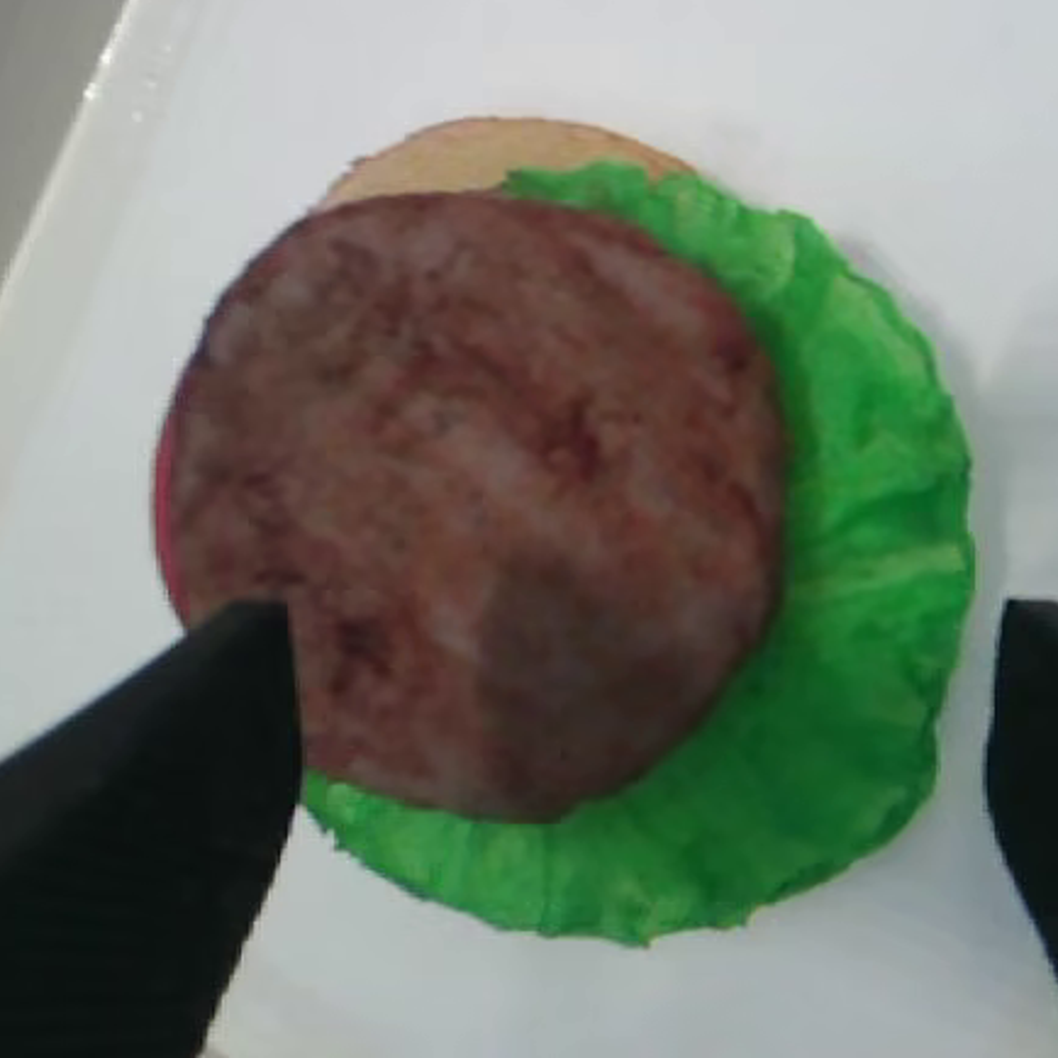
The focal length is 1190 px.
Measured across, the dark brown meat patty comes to 0.087 m.
